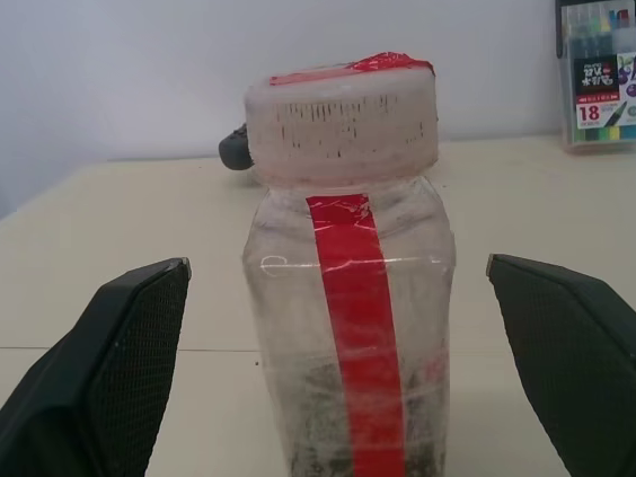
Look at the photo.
Prompt: Where along the depth axis is the surface at (539, 326), counting from the camera in mm? Format: JSON
Response: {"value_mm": 83}

Prompt: What's the camera depth reading for the surface at (386, 326) in mm? Format: JSON
Response: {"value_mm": 92}

Prompt: Say the depth of the surface at (319, 133). In mm, please. Format: JSON
Response: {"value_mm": 76}

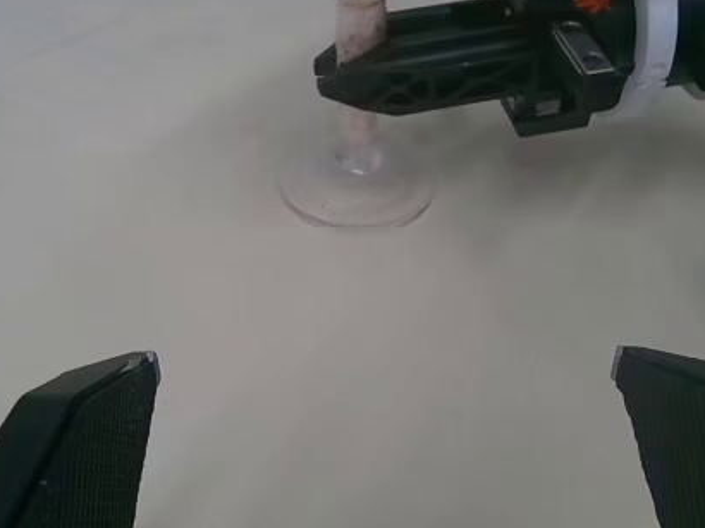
Prompt: Where along the depth axis is the surface at (377, 305), counting from the camera in mm? Format: JSON
Response: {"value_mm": 232}

Prompt: What's the camera depth reading for the surface at (573, 76) in mm? Format: JSON
Response: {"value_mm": 220}

Prompt: Say the depth of the surface at (668, 425). In mm, please. Format: JSON
Response: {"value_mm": 88}

